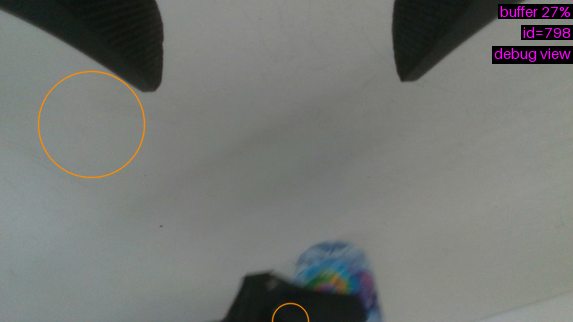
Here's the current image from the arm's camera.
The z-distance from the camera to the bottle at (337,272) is 30.5 cm.
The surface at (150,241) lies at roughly 46.2 cm from the camera.
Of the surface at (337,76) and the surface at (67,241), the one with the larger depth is the surface at (67,241).
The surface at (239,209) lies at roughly 43.2 cm from the camera.
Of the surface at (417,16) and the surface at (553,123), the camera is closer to the surface at (417,16).
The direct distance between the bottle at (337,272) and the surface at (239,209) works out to 15.9 cm.
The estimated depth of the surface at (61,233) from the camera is 45.2 cm.
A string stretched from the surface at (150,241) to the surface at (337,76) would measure 28.4 cm.
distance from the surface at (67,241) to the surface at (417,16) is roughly 47.3 cm
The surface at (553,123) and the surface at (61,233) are 50.7 cm apart.
